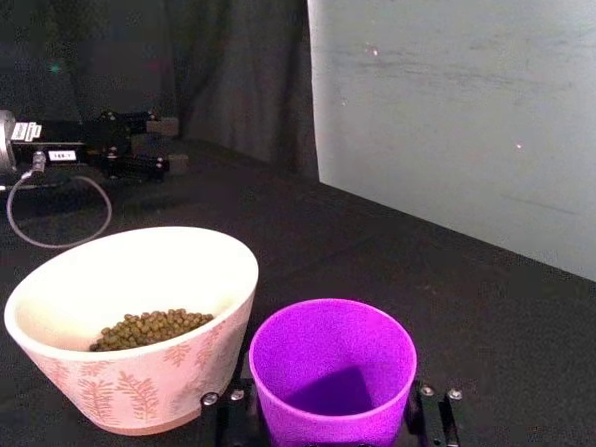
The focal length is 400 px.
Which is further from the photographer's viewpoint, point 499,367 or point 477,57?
point 477,57

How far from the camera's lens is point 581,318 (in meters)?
0.305

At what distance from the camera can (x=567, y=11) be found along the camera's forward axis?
1.798 ft

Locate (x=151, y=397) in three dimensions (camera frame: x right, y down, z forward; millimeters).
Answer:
(-72, 86, 195)

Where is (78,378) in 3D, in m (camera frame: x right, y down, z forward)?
(-0.100, 0.071, 0.179)

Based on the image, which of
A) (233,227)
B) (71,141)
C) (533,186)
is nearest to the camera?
(71,141)

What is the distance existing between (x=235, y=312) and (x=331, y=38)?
0.837m

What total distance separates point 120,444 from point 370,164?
0.782 metres

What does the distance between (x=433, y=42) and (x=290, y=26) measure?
12.29 inches

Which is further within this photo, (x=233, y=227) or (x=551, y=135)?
(x=551, y=135)

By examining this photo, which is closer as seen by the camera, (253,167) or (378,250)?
(378,250)

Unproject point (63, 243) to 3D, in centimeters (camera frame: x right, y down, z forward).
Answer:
(-26.7, 2.3, 44.8)

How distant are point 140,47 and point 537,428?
90.7 cm

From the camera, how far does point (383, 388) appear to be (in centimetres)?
15.6

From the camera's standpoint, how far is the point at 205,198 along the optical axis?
56.4 cm

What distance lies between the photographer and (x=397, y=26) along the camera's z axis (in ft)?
2.484

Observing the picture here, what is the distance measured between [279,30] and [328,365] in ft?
2.789

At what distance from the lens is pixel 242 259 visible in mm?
263

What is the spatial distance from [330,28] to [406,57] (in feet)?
0.731

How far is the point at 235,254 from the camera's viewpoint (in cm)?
27.1

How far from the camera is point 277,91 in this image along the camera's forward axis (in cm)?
90.8

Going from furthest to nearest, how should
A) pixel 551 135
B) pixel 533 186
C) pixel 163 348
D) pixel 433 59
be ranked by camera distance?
pixel 433 59, pixel 533 186, pixel 551 135, pixel 163 348

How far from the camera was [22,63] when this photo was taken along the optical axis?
74.9 centimetres
